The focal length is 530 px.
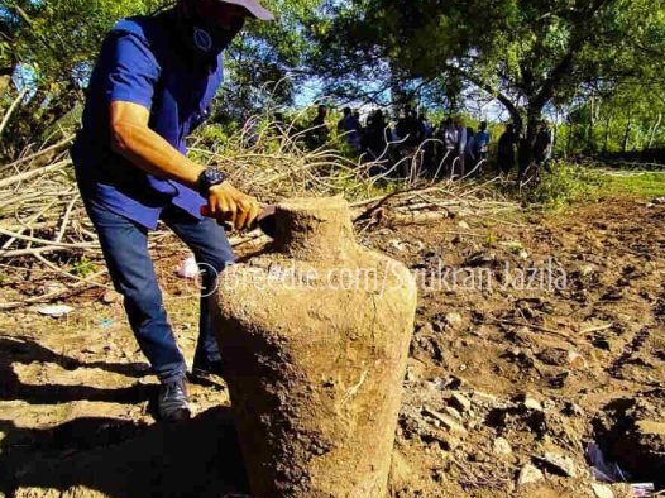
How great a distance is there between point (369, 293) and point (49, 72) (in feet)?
19.3

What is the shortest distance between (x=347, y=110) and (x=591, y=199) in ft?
16.2

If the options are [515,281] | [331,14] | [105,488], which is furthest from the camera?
[331,14]

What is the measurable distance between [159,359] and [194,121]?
3.16ft

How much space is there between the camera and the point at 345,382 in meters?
1.36

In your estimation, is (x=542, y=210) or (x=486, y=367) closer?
(x=486, y=367)

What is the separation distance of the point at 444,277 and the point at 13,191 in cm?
340

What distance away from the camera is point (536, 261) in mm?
4944

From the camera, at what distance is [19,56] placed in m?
5.65

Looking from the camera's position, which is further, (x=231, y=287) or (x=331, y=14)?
(x=331, y=14)

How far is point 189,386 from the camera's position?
254 centimetres

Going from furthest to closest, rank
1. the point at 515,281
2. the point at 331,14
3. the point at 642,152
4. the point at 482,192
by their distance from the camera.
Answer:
1. the point at 642,152
2. the point at 331,14
3. the point at 482,192
4. the point at 515,281

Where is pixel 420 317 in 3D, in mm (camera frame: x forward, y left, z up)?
(3732, -629, -493)

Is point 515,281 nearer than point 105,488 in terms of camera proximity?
No

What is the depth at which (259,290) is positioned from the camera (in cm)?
136

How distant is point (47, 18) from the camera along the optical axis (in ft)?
18.5

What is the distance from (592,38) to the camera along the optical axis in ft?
28.2

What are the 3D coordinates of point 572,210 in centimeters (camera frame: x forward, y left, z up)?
(767, -354, 57)

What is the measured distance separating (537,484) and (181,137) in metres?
1.85

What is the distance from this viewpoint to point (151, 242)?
4.84 metres

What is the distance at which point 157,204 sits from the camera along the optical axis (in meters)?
2.17

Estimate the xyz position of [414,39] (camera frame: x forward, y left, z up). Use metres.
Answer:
(9.59, -1.47, 3.69)

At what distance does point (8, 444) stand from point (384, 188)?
636 cm
